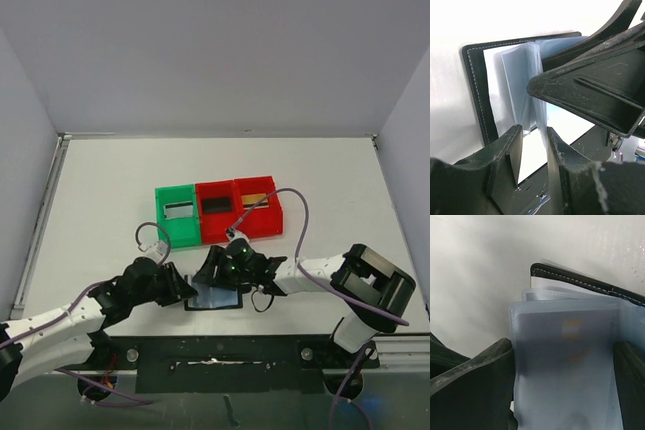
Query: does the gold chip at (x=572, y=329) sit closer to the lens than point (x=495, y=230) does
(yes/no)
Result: yes
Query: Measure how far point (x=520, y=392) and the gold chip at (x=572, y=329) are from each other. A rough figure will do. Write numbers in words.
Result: four centimetres
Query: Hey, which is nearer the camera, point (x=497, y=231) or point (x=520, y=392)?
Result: point (x=520, y=392)
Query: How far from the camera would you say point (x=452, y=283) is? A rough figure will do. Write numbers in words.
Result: thirty centimetres
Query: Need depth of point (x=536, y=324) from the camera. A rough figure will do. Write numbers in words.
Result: fourteen centimetres
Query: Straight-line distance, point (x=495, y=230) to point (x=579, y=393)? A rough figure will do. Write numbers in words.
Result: thirteen centimetres
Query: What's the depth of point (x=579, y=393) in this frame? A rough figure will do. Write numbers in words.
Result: fifteen centimetres
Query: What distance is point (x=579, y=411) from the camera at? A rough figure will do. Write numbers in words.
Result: sixteen centimetres
